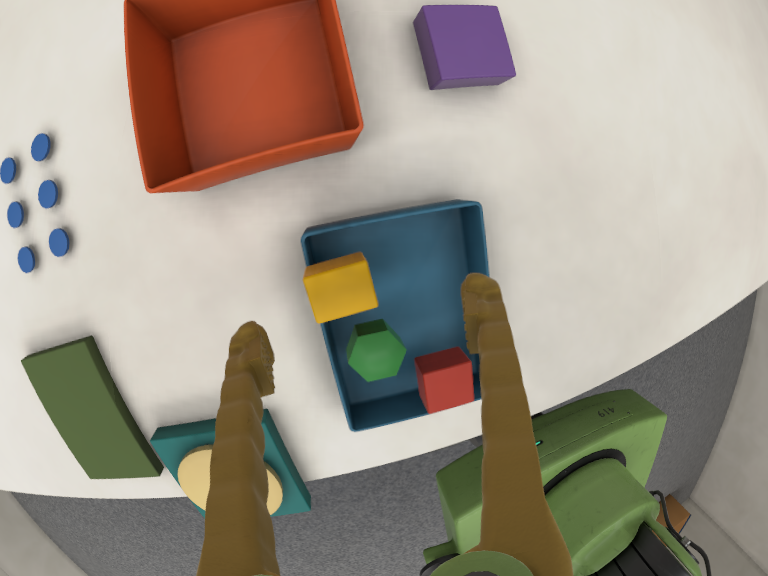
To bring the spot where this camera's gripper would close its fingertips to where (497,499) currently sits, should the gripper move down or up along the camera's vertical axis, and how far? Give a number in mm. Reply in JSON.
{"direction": "down", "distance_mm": 23}

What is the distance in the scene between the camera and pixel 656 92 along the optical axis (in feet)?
0.989

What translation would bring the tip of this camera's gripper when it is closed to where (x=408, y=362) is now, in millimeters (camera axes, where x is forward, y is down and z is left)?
(161, 56, -33)

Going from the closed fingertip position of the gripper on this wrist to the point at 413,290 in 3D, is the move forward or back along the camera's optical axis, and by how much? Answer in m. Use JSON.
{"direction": "forward", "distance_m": 0.142}

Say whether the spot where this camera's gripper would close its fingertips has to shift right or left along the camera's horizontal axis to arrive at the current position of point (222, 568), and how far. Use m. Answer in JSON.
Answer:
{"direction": "left", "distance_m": 0.021}

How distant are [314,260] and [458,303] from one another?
0.138 m

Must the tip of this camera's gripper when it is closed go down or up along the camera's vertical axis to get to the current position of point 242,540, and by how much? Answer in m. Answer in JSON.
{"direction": "down", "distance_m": 0.035}

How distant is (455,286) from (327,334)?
12.6 cm

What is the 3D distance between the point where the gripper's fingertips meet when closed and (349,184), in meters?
0.152

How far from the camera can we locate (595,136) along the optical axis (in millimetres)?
305

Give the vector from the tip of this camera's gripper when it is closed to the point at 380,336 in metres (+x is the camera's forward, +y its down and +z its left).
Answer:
(0.075, 0.018, -0.007)

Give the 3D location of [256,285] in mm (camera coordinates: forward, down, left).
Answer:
(293, -2, 111)

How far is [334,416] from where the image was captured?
1.120 feet

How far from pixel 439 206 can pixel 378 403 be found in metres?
0.194

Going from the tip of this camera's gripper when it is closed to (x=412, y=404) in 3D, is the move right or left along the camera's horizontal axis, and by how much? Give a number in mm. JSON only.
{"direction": "right", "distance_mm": 37}

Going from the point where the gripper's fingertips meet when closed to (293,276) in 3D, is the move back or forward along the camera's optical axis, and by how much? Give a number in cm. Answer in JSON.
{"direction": "forward", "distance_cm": 12.4}

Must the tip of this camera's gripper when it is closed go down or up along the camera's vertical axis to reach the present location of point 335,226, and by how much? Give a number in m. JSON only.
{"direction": "up", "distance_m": 0.060}

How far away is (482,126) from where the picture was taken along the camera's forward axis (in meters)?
0.287

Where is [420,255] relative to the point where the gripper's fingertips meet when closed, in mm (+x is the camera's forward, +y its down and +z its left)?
(135, -44, -42)

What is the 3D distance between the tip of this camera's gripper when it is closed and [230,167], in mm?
122
